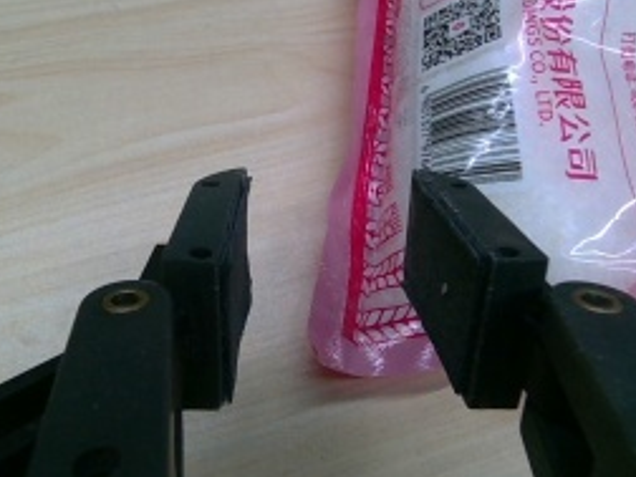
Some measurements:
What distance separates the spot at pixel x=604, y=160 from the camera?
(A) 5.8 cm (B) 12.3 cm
B
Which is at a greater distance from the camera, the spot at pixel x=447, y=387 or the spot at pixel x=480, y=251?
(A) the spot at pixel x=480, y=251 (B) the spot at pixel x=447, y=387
B
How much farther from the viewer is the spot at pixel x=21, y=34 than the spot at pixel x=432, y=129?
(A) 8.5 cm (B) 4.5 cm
B
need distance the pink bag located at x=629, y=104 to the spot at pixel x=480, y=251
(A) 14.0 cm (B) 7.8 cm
B
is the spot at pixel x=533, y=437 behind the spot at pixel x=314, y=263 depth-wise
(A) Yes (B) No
B
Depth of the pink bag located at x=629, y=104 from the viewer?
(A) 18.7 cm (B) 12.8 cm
B
